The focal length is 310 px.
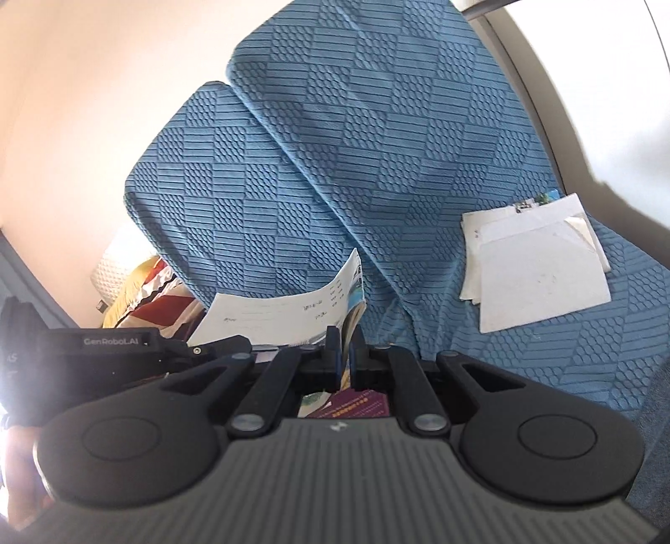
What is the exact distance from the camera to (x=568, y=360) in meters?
0.264

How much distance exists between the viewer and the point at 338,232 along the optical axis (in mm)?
511

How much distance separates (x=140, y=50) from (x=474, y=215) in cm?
199.1

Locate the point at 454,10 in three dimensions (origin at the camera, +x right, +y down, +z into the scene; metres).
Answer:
(0.165, -0.366, 0.321)

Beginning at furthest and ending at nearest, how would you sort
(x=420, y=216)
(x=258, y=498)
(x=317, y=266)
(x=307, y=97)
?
(x=317, y=266)
(x=420, y=216)
(x=307, y=97)
(x=258, y=498)

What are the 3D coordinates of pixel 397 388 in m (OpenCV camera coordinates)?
(0.014, 0.032, 0.072)

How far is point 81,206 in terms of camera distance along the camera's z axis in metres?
1.732

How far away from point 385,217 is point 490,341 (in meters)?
0.244

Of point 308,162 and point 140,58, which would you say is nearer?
point 308,162

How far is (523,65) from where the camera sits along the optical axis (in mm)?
410

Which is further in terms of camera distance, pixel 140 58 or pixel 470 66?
pixel 140 58

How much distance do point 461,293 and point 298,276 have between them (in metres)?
0.289

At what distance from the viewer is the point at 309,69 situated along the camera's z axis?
0.385m

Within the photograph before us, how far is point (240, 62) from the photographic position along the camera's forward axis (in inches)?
14.83

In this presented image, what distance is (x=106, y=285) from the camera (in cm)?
199.0

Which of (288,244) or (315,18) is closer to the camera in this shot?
(315,18)

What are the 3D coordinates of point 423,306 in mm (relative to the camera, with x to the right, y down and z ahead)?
(138, 75, 502)

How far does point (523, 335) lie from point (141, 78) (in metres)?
2.090

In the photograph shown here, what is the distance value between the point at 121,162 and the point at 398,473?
2189 mm

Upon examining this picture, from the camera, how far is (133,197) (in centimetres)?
52.7

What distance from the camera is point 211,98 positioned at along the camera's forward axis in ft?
1.409

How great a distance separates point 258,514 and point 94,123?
238.2cm

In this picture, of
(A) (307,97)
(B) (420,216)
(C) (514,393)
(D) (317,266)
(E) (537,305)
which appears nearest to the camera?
(C) (514,393)
